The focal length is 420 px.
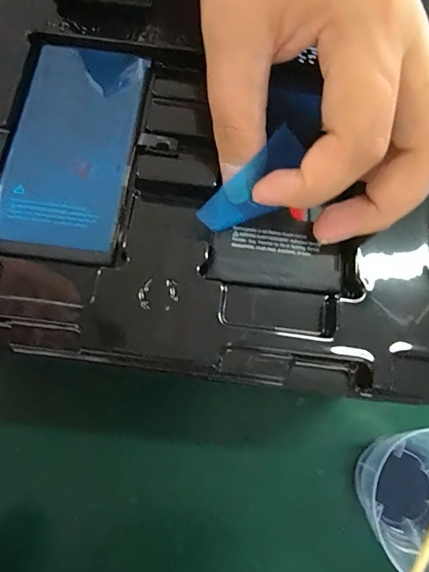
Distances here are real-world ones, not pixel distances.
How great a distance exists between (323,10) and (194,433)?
8.26 inches

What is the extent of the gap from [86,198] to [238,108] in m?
0.068

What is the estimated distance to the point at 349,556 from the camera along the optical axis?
23.8cm

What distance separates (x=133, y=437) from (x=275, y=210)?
15.0 centimetres

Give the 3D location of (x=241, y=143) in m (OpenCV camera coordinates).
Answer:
(0.010, -0.052, 0.145)

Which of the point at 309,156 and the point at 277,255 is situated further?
the point at 277,255

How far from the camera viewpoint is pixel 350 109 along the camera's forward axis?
118 millimetres

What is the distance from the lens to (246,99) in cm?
13.8

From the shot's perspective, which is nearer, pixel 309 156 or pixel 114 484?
pixel 309 156

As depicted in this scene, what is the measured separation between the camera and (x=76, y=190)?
0.524 ft

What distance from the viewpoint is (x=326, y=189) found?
132 millimetres

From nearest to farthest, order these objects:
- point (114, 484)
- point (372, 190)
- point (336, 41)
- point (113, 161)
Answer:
point (336, 41)
point (372, 190)
point (113, 161)
point (114, 484)

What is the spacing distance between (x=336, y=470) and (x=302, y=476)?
19mm

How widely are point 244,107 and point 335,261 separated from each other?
67 millimetres

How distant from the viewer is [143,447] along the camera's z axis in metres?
0.237

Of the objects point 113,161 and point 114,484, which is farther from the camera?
point 114,484

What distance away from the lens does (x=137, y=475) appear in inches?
9.22

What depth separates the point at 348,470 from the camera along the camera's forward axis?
0.248 m

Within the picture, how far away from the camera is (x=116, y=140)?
0.546ft

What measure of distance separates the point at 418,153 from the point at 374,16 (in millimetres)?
45

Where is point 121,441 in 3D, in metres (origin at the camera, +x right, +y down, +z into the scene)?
(-0.050, 0.082, 0.236)

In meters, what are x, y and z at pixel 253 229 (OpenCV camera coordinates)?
(0.015, -0.023, 0.161)

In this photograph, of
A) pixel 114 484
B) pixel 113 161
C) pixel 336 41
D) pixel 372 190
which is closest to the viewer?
pixel 336 41
